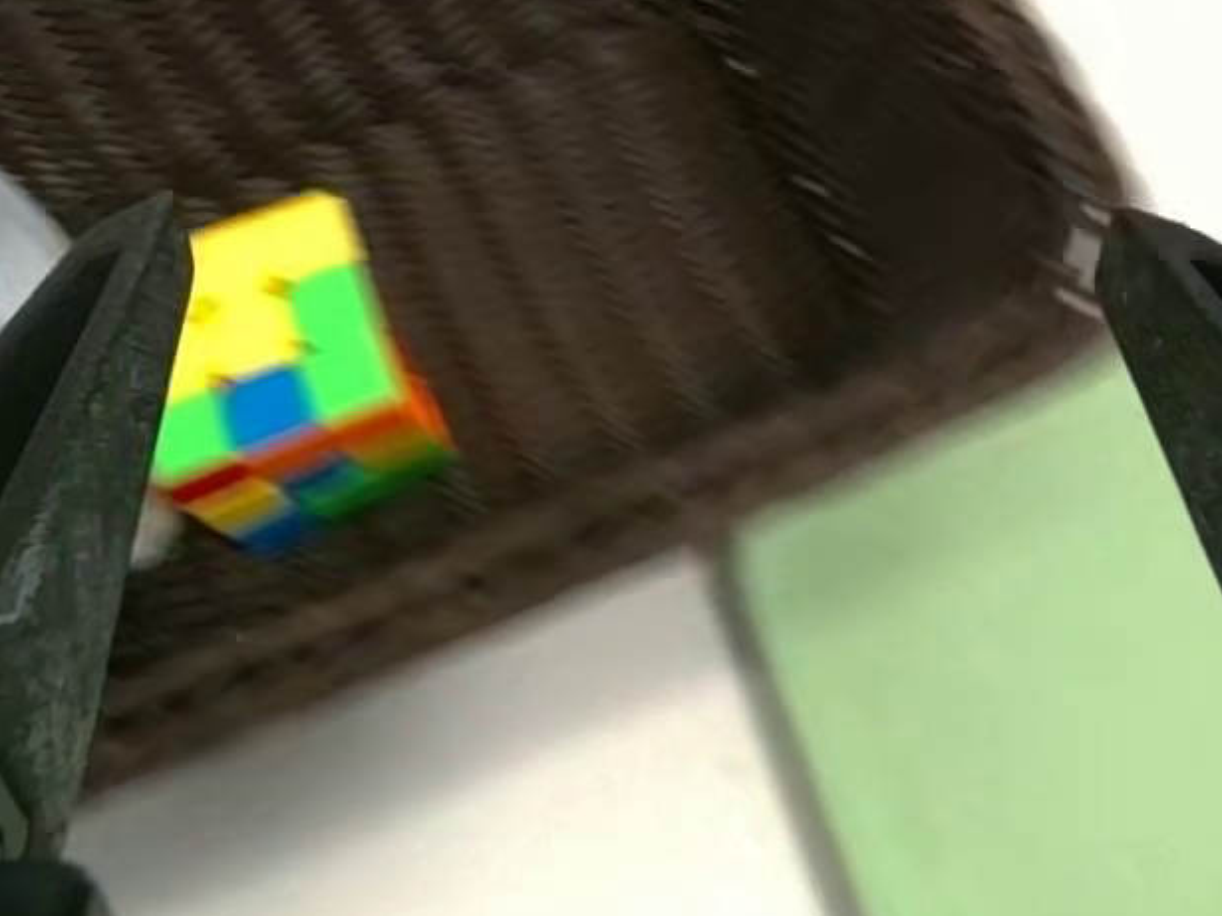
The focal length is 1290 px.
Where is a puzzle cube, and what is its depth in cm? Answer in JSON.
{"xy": [289, 374], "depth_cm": 27.9}
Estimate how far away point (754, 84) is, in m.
0.358
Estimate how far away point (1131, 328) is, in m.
0.118
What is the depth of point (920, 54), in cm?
28.1
